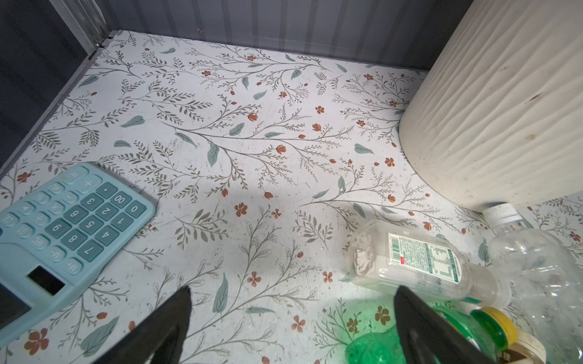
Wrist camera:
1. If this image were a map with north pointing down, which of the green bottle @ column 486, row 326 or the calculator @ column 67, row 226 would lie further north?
the green bottle
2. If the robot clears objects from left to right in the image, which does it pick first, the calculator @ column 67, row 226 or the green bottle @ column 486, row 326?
the calculator
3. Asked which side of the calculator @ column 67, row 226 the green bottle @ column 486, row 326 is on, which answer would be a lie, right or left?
left
